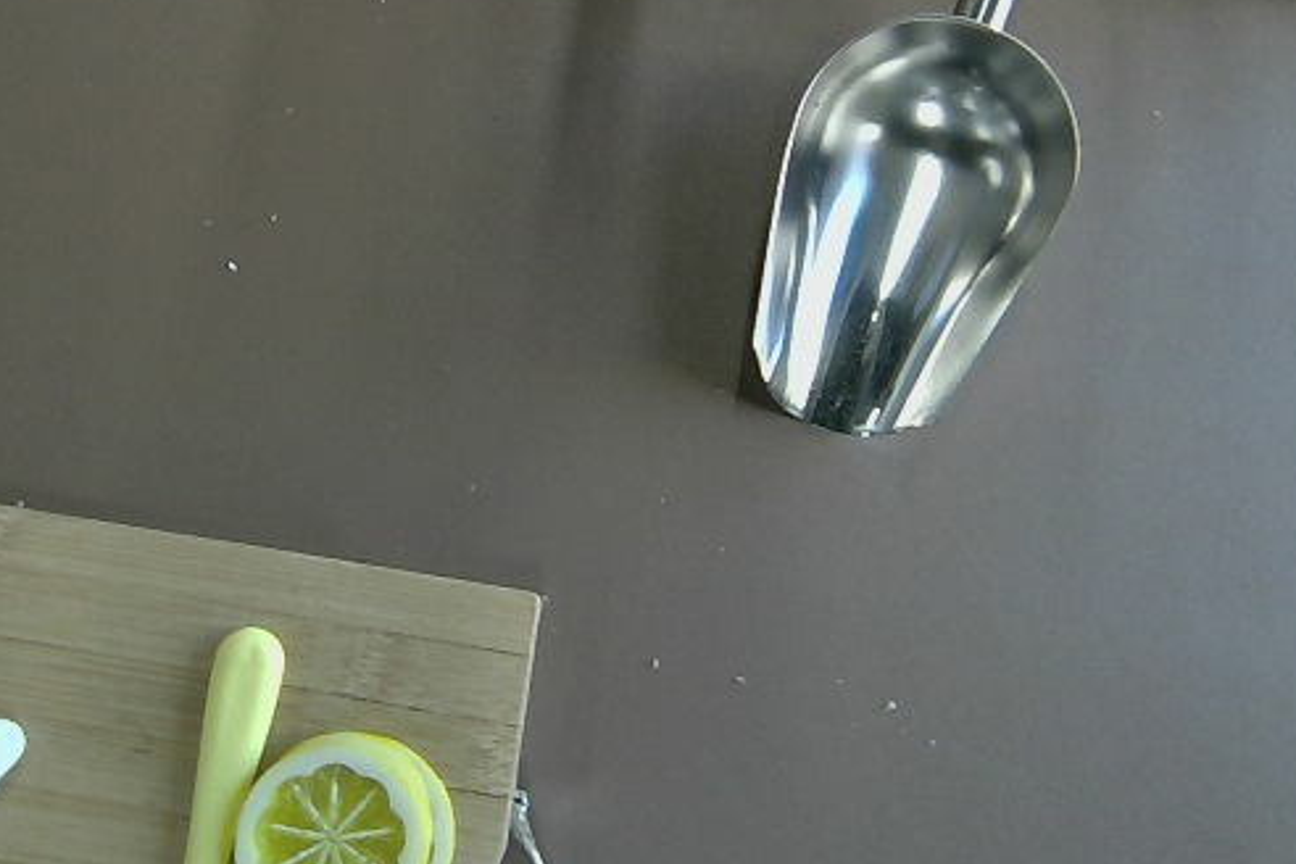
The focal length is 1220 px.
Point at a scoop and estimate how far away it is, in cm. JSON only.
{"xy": [931, 167], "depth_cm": 43.0}
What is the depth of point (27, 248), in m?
0.440
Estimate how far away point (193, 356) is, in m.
0.432
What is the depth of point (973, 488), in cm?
42.7
